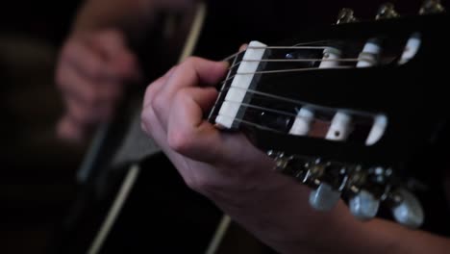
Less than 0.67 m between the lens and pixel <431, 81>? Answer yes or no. Yes.
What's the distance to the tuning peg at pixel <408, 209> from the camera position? 0.462 m.
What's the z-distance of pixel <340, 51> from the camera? 0.504 m.
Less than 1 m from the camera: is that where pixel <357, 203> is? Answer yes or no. Yes.
